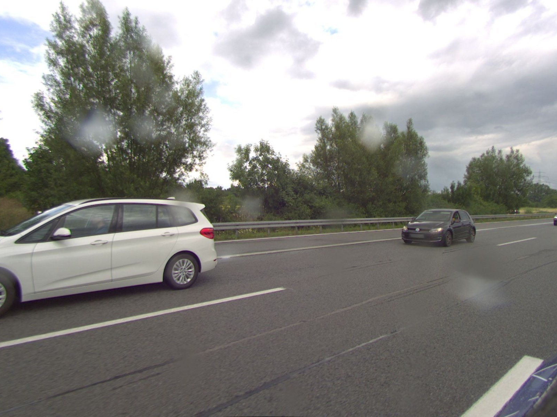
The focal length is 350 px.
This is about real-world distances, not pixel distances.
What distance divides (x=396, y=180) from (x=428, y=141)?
4.27m

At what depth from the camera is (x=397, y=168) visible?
28.6 metres

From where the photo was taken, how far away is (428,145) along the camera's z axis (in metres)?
31.6

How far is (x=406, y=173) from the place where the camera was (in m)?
32.4

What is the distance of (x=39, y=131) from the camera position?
13.8m

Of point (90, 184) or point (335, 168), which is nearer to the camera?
point (90, 184)

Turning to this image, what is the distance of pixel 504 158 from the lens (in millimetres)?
51691

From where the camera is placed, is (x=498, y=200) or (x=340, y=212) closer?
(x=340, y=212)

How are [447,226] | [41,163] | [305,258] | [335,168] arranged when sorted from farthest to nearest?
1. [335,168]
2. [41,163]
3. [447,226]
4. [305,258]

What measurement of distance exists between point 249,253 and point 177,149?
23.9ft

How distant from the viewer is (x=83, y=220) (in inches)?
205

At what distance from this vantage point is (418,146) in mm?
31598

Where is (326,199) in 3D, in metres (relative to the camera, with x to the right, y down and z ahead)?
(3.45, -0.66, 25.22)

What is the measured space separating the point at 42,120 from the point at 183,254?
11.2 m

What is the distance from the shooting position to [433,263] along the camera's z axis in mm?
9253

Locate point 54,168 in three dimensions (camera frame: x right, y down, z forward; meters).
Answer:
(-9.83, -1.72, 14.81)

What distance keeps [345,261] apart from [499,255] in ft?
17.0

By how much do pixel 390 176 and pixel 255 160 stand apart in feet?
37.6

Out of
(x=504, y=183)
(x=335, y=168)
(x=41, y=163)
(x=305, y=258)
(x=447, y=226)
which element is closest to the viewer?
(x=305, y=258)

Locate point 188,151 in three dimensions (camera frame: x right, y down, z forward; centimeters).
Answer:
(-444, -270, 1685)

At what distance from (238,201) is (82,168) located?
11853 millimetres

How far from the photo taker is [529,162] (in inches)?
2053

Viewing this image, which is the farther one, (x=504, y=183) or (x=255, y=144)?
(x=504, y=183)
